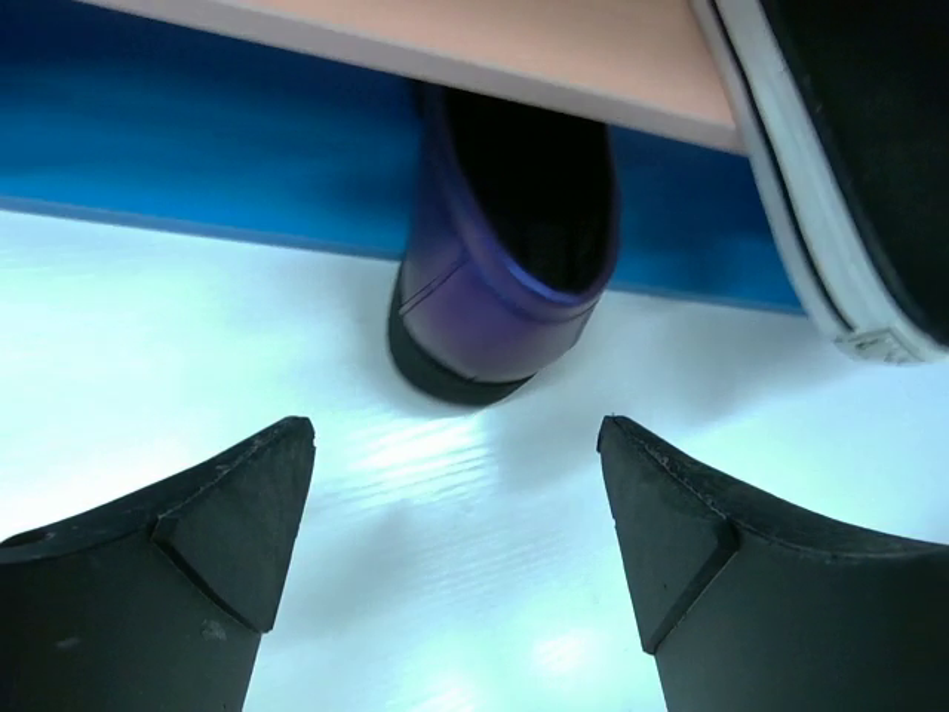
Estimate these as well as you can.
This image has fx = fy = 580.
(1) Suppose you tipped the photo onto its side so its top edge faced right. Which of the purple shoe or the sneaker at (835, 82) would sit nearer the left edge?
Solution: The purple shoe
(2) After a left-right flip of the image, is the purple shoe to the right or left of the sneaker?
Solution: Right
(3) Someone named the side of the purple shoe that the sneaker is on and got it wrong. Which side did they name, right or left?
Solution: Left
